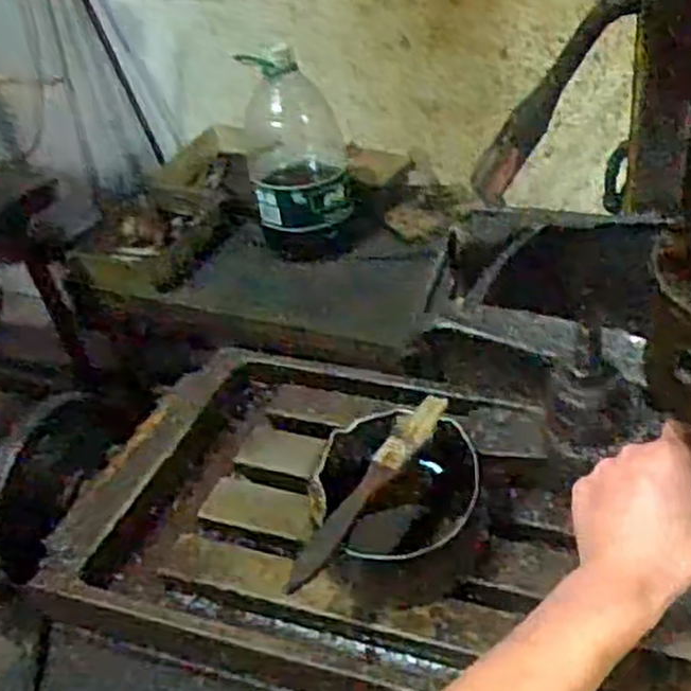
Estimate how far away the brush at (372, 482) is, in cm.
49.2
